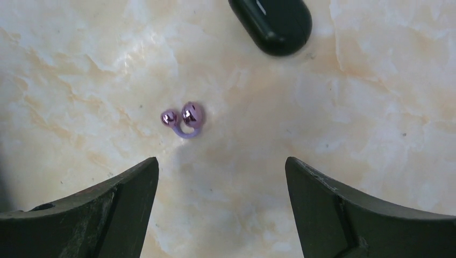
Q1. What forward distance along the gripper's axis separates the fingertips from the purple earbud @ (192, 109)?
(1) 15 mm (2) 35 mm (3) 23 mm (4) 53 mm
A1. (2) 35 mm

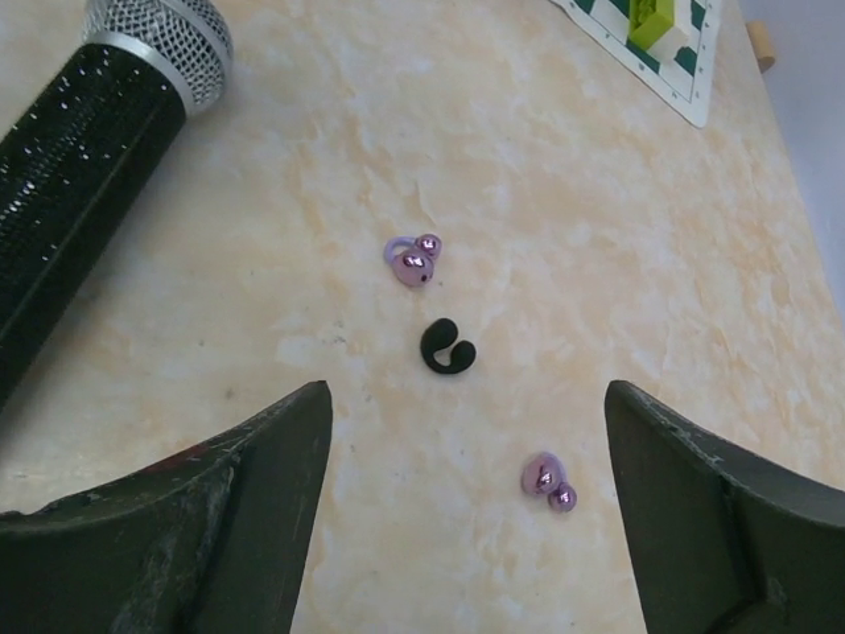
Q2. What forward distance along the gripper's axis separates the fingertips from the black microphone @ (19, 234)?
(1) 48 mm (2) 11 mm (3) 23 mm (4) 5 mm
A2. (1) 48 mm

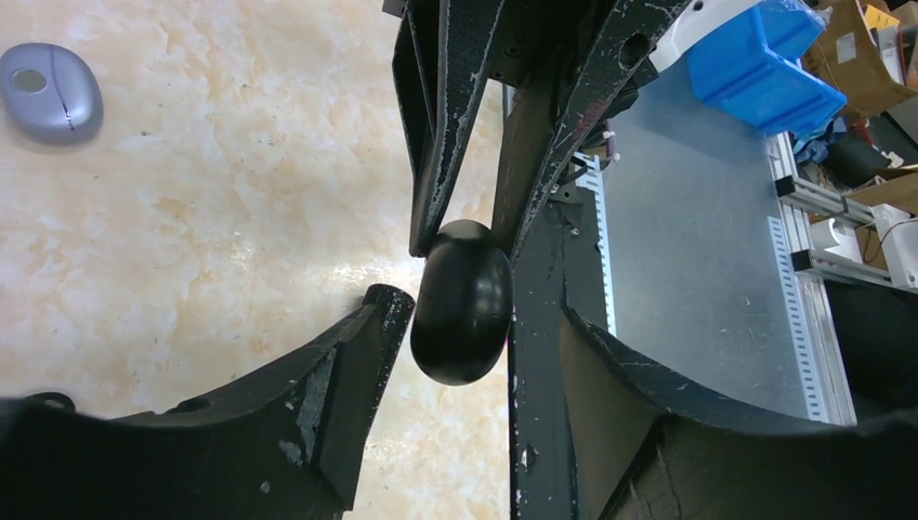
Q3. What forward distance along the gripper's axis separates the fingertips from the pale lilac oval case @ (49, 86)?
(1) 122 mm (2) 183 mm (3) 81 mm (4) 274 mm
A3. (2) 183 mm

